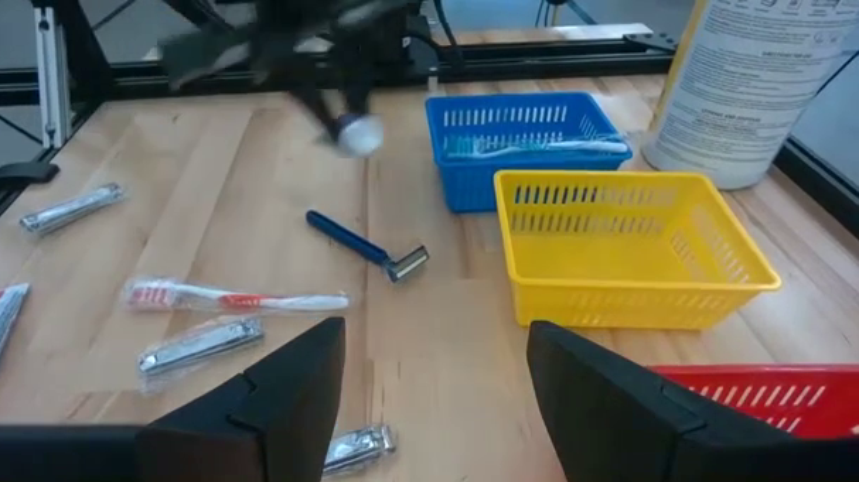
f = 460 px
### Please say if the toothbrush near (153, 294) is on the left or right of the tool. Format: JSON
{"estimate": "left"}

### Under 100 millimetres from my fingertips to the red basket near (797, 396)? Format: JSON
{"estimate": false}

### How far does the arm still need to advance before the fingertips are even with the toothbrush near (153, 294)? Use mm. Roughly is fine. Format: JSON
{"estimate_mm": 203}

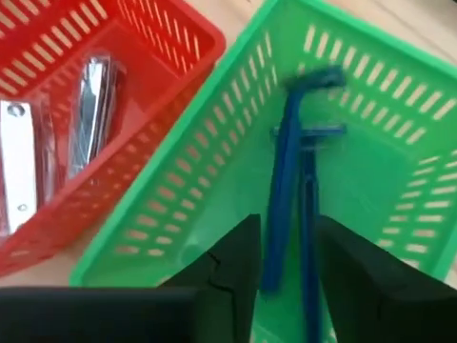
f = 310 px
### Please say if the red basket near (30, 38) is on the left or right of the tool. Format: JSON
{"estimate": "left"}

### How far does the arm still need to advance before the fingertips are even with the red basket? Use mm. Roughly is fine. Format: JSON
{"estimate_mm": 88}

